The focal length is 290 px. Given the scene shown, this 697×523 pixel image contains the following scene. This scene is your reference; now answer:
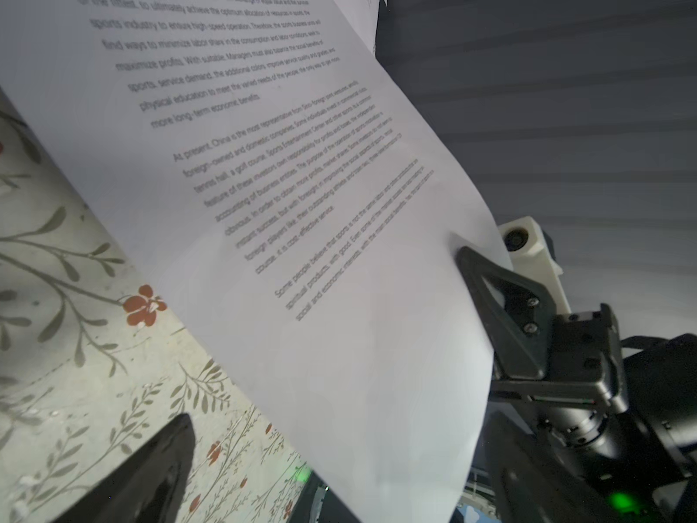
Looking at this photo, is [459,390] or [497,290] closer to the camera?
[459,390]

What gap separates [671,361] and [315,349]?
0.815 ft

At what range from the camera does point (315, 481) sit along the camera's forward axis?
0.321 meters

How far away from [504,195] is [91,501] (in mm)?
511

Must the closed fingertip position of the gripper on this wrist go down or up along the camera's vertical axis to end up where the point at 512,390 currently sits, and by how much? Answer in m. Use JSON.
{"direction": "down", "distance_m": 0.026}

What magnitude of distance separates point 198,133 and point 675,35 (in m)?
0.535

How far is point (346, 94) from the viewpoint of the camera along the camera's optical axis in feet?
0.604

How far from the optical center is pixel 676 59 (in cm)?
35.8

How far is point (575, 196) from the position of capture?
1.395 ft

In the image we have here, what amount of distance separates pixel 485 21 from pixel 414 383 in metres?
0.474

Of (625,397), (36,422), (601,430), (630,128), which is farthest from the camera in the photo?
(630,128)

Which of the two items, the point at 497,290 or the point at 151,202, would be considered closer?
the point at 151,202

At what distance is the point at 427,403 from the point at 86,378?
14.9cm

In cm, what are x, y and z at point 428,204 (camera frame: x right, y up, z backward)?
(5.1, 3.4, -19.0)

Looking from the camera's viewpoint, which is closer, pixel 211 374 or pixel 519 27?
pixel 211 374

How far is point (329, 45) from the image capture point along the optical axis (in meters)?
0.197

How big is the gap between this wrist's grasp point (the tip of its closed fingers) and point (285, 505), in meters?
0.249

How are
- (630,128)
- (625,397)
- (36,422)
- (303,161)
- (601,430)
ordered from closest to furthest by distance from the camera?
(36,422)
(303,161)
(625,397)
(601,430)
(630,128)

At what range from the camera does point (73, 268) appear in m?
0.104

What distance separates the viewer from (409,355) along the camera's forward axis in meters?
0.152

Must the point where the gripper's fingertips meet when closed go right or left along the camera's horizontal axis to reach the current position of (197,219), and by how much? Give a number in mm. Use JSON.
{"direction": "left", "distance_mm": 54}

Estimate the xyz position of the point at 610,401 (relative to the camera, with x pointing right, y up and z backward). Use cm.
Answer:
(13.9, -7.0, -16.2)

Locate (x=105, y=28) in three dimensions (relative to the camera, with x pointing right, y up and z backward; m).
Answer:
(-0.086, 0.077, -0.101)

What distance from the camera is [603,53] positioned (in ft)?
1.239

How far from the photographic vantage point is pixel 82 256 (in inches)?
4.18

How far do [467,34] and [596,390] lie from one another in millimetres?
447

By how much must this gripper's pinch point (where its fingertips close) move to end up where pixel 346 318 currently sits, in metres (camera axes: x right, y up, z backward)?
(0.003, 0.026, -0.042)
